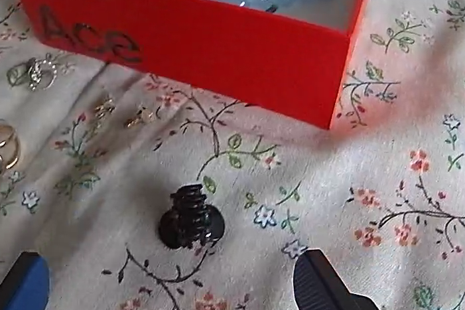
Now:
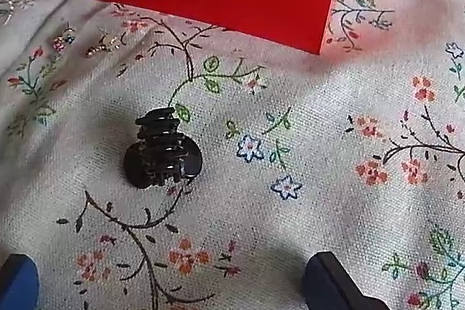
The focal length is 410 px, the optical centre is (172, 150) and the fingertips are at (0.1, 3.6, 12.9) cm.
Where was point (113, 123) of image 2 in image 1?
[150, 193]
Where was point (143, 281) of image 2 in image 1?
out of view
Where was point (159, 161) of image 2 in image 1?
[188, 227]
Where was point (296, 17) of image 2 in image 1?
[309, 97]
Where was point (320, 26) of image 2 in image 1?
[331, 104]
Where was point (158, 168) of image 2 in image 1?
[187, 232]
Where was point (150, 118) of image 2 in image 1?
[182, 193]
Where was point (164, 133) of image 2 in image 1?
[194, 206]
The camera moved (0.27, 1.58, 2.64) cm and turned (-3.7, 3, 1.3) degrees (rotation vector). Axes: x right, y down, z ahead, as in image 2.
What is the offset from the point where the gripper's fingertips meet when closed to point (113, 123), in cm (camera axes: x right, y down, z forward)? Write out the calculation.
Same point in image 1: (150, 193)
Lens distortion: small
Corrected for the turn = (150, 193) rotated by (3.7, -3, -1.3) degrees = (129, 167)
Disparity in y = 167 - 123 = 44 px
Pixels from centre = 167 - 150 = 17 px
Depth = (focal length * move down - pixels from centre * move ahead) / disparity = (410 * 1.58 - 17 * 2.64) / 44 = (647.8 - 44.88) / 44 = 602.92 / 44 = 13.7 cm
Right of the camera = (x - centre x) * depth / focal length = (113 - 172) * 13.7 / 410 = -2.0 cm
Down from the camera = (y - centre y) * depth / focal length = (123 - 150) * 13.7 / 410 = -0.9 cm
From the fingertips = (right, down, depth) - fingertips = (-2.0, -0.9, 13.7) - (0.1, 3.6, 12.9) = (-2.1, -4.5, 0.8) cm
Between the fingers? no
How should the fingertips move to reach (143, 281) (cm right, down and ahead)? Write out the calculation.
Same point in image 1: out of view, so can't triangulate
Estimated depth ~ 11.4 cm
Right of the camera ~ -0.8 cm
Down from the camera ~ 3.8 cm
From the fingertips = (right, down, depth) - fingertips = (-0.8, 3.8, 11.4) - (0.1, 3.6, 12.9) = (-0.9, 0.2, -1.5) cm
Between the fingers? yes
